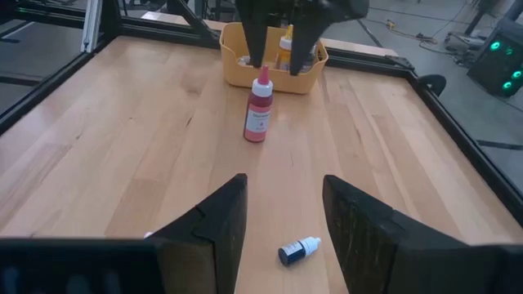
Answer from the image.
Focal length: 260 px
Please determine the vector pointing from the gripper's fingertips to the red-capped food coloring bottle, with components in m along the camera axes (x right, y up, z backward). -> (-0.012, 0.084, -0.252)
